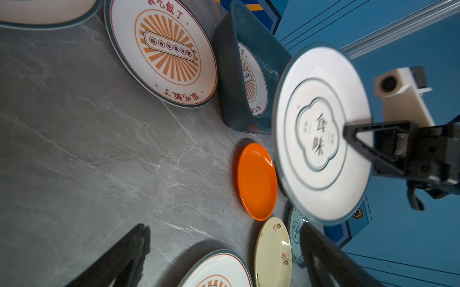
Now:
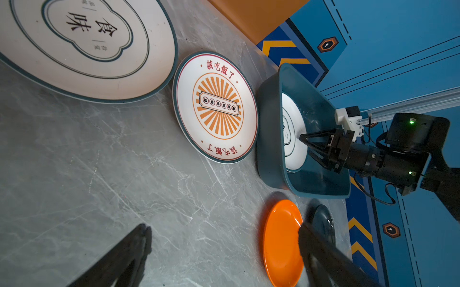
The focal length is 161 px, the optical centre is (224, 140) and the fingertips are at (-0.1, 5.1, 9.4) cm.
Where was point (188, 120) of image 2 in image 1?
[135, 61]
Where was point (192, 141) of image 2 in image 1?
[143, 83]
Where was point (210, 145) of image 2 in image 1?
[167, 90]
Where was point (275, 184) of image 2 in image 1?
[243, 127]
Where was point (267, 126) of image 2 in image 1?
[227, 73]
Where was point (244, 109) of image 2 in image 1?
[201, 55]
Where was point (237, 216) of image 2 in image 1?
[209, 161]
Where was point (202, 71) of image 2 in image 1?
[142, 6]
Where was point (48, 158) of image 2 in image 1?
out of view
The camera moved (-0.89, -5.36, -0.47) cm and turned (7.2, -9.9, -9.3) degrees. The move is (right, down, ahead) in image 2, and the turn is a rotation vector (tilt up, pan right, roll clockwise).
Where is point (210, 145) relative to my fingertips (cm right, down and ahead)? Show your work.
Same point in image 1: (167, 90)
Lens distortion: small, but non-square pixels can throw off triangulation
Depth by eye ≈ 25.5 cm
Right of the camera = (x - centre x) × depth / focal length = (210 - 224) × 25.5 / 161 = -2.2 cm
Down from the camera = (y - centre y) × depth / focal length = (145 - 140) × 25.5 / 161 = 0.8 cm
From the fingertips = (right, down, depth) - fingertips = (-2.2, 0.8, 25.5) - (-0.1, 5.1, 9.4) = (-2.1, -4.3, 16.1) cm
Between the fingers? no
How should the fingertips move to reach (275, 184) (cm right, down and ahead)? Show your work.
Same point in image 1: (243, 127)
Lens distortion: small, but non-square pixels can throw off triangulation
Depth by eye ≈ 29.5 cm
Right of the camera ≈ 9.4 cm
Down from the camera ≈ 7.6 cm
From the fingertips = (right, down, depth) - fingertips = (9.4, 7.6, 29.5) - (-0.1, 5.1, 9.4) = (9.5, 2.5, 20.1) cm
Between the fingers? no
